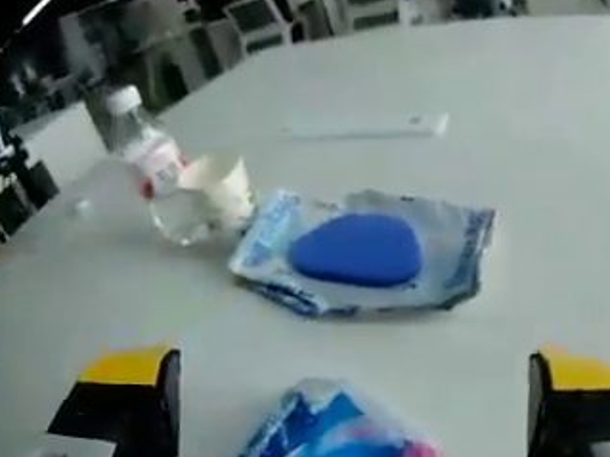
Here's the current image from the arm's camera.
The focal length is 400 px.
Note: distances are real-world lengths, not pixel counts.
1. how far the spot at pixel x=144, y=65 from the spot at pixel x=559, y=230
538.2 cm
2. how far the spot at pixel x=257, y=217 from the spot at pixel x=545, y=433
33.1 cm
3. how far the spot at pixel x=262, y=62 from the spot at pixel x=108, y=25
477.9 cm
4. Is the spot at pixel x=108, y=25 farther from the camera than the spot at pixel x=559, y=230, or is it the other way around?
the spot at pixel x=108, y=25
